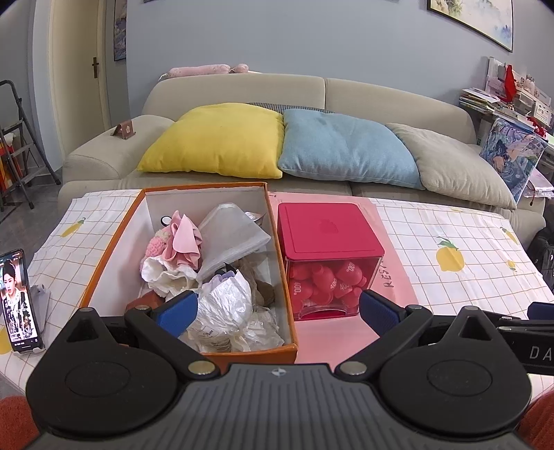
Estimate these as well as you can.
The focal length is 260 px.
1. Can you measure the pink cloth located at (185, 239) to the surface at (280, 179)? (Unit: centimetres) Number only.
41.2
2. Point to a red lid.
(325, 228)
